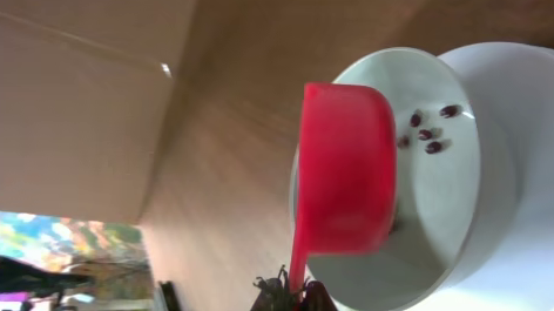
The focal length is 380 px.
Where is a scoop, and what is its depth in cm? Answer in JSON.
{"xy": [346, 132], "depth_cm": 10.7}
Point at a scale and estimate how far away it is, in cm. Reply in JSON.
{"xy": [498, 285], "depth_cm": 16.1}
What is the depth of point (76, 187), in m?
0.88
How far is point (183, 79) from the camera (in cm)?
82.3
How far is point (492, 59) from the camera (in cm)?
18.0
